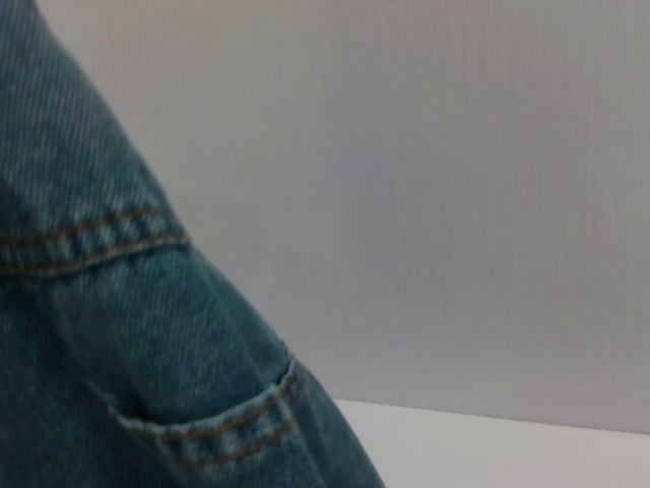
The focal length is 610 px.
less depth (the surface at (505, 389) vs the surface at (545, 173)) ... the surface at (545, 173)
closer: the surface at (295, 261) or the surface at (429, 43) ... the surface at (429, 43)
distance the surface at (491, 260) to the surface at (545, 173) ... 2 inches
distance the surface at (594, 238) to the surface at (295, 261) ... 6 inches
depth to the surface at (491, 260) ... 13 inches
